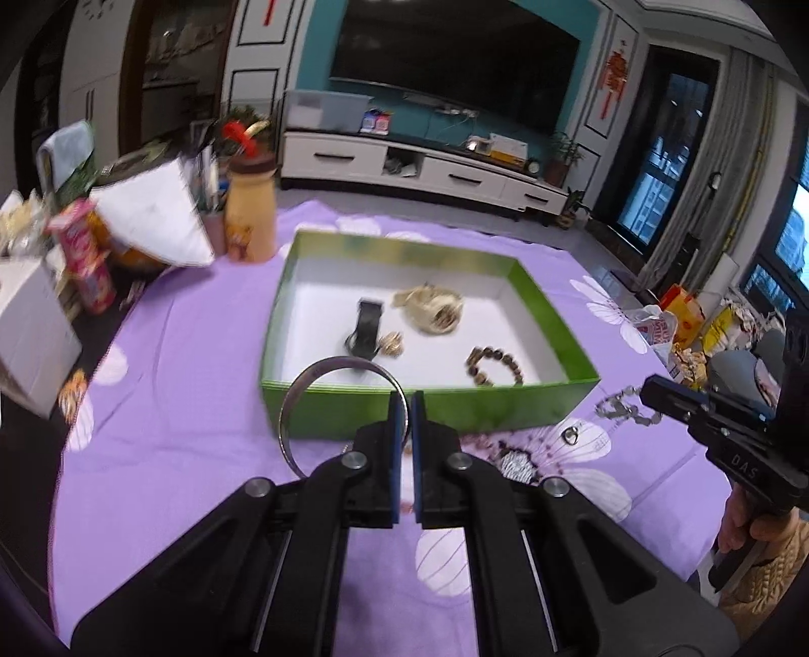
distance from the white paper at pixel x=151, y=218 to the tan bear bottle at pixel x=250, y=218 (cm) = 14.4
the cream watch at pixel x=433, y=310_width (cm) = 8.3
the black watch at pixel x=365, y=327 depth (cm) = 25.0
farther from viewpoint the green box vs the gold charm = gold charm
the cream watch at pixel x=433, y=310 distance from viewpoint (cm) = 32.6
the dark pendant vs the white paper closest = dark pendant
